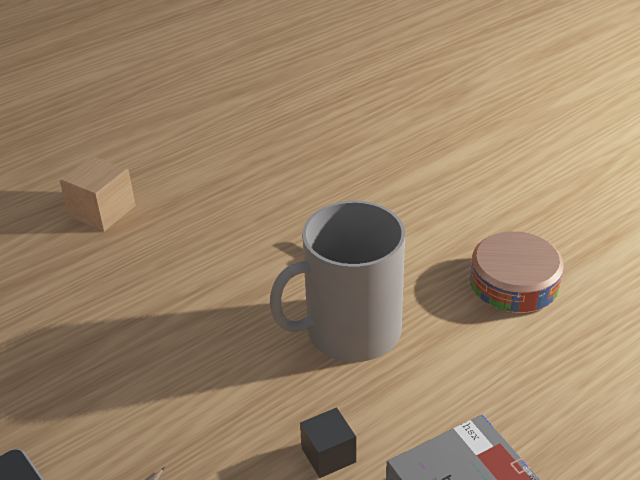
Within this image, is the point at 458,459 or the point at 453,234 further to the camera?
the point at 453,234

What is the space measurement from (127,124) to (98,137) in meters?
0.040

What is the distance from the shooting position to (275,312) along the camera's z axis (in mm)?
810

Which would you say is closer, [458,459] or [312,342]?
[458,459]

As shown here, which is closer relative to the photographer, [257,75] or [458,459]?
[458,459]

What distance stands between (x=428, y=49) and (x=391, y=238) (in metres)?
0.505

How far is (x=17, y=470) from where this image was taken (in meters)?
0.753

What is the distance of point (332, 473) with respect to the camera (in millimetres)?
751

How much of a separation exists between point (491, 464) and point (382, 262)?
180 mm

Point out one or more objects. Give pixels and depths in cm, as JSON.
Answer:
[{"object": "can", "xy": [516, 272], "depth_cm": 87.2}, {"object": "cube", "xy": [98, 193], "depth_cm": 96.1}]

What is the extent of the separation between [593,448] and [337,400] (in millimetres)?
213

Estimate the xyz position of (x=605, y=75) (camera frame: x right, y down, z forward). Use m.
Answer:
(0.362, -0.209, 1.199)

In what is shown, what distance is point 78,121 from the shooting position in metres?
1.154

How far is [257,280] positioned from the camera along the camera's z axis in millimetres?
926

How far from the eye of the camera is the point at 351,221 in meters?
0.844

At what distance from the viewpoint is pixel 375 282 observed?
78.3 cm

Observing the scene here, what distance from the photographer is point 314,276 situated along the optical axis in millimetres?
796

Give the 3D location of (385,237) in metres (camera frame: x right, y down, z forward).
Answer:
(0.058, -0.002, 0.841)
